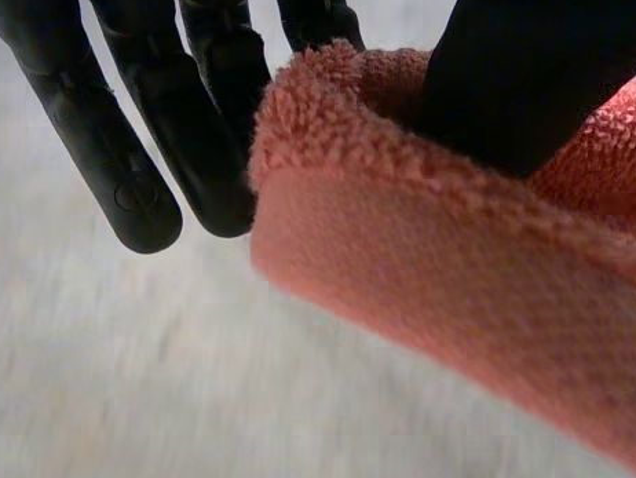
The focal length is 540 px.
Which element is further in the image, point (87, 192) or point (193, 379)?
point (87, 192)

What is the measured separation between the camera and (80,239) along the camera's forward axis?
0.75m

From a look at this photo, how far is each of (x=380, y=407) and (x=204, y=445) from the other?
0.699 feet

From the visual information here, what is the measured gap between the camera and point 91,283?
716mm

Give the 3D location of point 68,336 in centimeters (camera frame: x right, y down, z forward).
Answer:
(-32.2, 12.6, 67.8)

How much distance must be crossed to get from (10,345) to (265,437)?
348 millimetres

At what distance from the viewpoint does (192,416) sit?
0.64m

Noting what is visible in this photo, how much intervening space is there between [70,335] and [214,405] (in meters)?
0.21

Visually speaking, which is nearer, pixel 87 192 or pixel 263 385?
pixel 263 385

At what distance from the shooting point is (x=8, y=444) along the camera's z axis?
61.2 cm

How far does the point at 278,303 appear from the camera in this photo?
2.337 feet

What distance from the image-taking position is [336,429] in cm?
63.7

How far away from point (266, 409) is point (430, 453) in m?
0.20

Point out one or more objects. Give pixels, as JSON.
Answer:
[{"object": "towel", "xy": [512, 305]}]

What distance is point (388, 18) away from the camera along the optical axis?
3.239 ft

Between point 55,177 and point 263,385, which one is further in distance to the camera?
point 55,177

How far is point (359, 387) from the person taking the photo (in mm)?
662

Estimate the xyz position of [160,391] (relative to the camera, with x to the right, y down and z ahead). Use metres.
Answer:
(-0.193, 0.187, 0.650)
